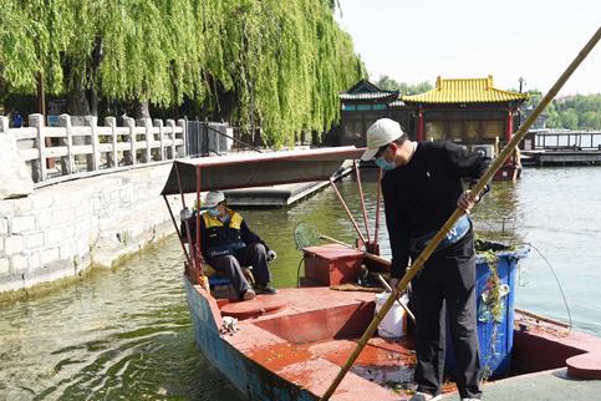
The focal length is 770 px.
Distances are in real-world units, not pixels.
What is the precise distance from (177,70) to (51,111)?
26.3 feet

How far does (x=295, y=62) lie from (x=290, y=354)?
1966 centimetres

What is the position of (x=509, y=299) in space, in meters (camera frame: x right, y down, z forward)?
(1.57, 0.74, 5.67)

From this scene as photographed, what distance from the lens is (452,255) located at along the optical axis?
451 centimetres

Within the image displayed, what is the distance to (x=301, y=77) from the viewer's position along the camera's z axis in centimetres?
2532

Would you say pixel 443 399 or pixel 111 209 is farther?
pixel 111 209

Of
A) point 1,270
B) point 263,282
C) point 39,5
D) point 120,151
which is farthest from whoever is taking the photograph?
point 120,151

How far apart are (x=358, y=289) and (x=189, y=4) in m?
13.7

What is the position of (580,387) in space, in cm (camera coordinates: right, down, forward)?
(172, 115, 457)

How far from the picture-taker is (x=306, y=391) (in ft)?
17.0

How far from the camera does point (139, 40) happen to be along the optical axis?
17.2m

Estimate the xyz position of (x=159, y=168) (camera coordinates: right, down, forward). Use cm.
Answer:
(-358, -79, 1978)

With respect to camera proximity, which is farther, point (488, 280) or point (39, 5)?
point (39, 5)

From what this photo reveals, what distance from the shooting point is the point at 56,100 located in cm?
2841

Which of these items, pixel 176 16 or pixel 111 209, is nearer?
pixel 111 209

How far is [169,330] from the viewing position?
942 centimetres

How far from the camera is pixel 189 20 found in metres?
19.4

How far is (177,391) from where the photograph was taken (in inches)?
283

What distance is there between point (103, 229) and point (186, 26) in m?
6.96

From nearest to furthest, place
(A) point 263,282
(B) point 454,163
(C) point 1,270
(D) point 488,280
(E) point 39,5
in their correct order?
(B) point 454,163, (D) point 488,280, (A) point 263,282, (C) point 1,270, (E) point 39,5

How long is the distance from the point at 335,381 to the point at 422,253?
1.08 metres

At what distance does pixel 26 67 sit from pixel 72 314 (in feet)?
15.2

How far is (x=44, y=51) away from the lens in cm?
1322
